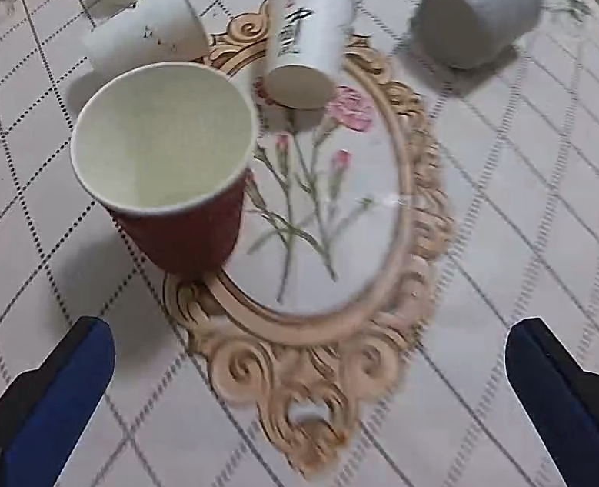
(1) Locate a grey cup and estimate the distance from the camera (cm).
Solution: x=482, y=14, 31.8 cm
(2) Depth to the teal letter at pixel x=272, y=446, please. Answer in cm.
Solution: I can't tell, because I don't see any teal letter.
